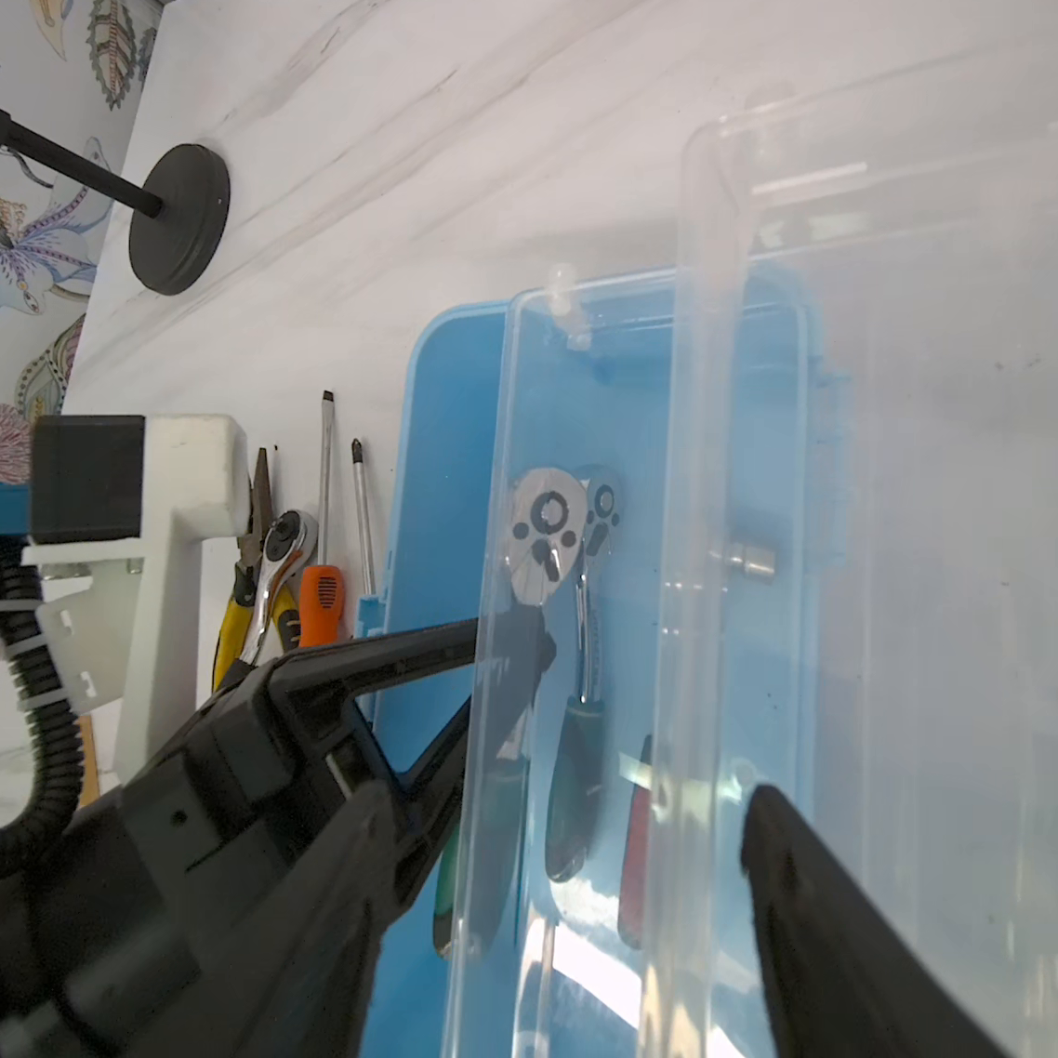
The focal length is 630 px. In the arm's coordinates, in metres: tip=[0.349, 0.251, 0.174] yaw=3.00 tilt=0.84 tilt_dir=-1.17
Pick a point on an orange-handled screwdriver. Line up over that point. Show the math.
Orange-handled screwdriver: pixel (322, 579)
Going straight down, the gripper lands at: (774, 706)
Error right in the image ≈ -0.231 m
Error up in the image ≈ 0.051 m
Image right, in the arm's axes = (cos(yaw), sin(yaw)) = (cos(3.00), sin(3.00)) = (-0.990, 0.141)
Image up, in the arm's axes = (-sin(yaw), cos(yaw)) = (-0.141, -0.990)
Move = error right × image right + error up × image up = -0.231 × (-0.990, 0.141) + 0.051 × (-0.141, -0.990) = (0.221, -0.083) m
Target = tip + move = (0.349, 0.251) + (0.221, -0.083) = (0.570, 0.168) m
Length of the move = √(0.221² + (-0.083)²) = 0.236 m
Lined up to begin with (within 0.02 m)? 0.236 ≥ 0.02, so no
